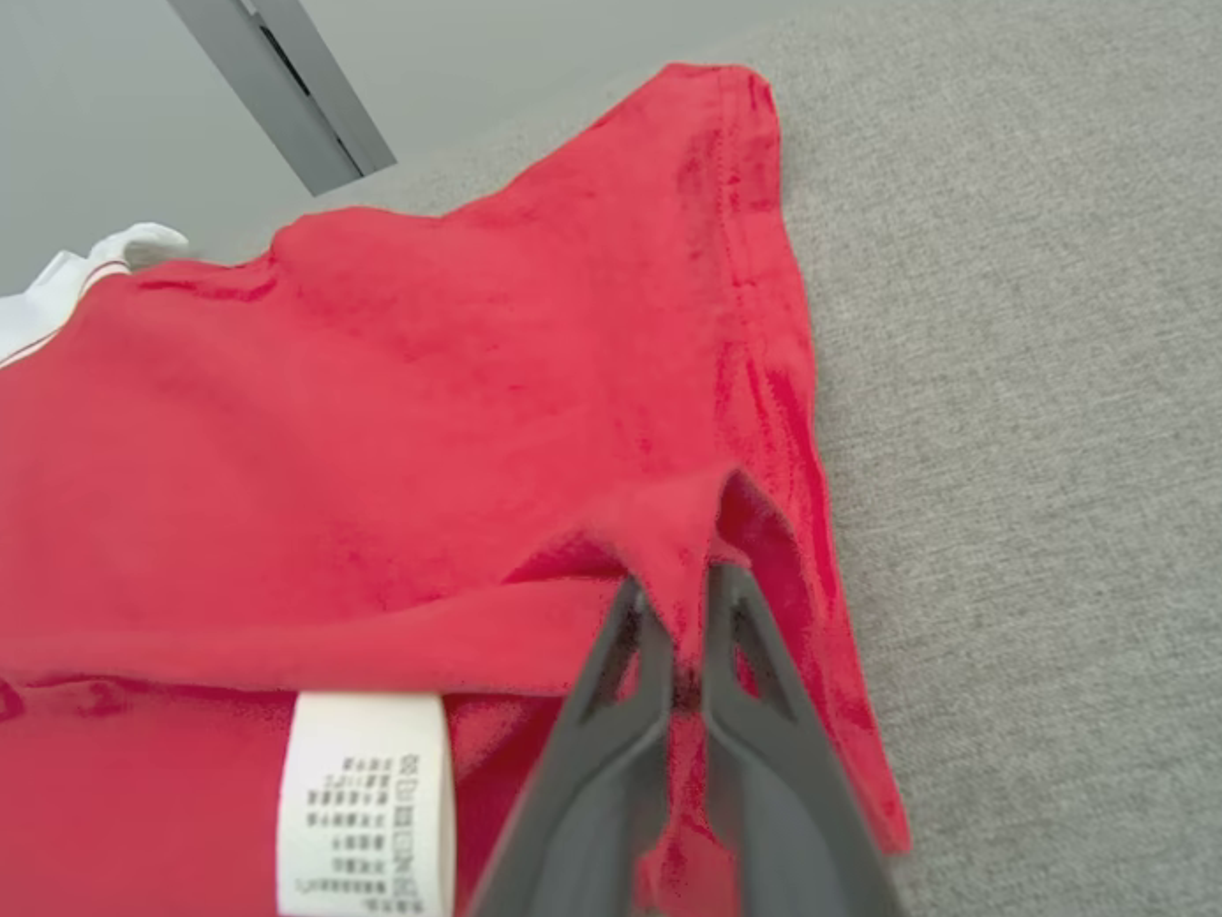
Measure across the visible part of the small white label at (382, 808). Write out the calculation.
Real span: about 2.5 cm
Endpoints: (282, 806), (453, 810)
Span in pixels = sqrt((453 - 282)^2 + (810 - 806)^2) = 171 px
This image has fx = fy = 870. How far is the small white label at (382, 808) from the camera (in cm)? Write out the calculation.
Distance from the camera = focal length * real span / span in pixels = 870 * 2.5 / 171 = 12.7 cm
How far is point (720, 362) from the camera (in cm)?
19.9
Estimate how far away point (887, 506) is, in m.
0.176
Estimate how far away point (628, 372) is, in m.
0.209
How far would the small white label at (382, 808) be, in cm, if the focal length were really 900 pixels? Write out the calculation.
Distance from the camera = focal length * real span / span in pixels = 900 * 2.5 / 171 = 13.2 cm
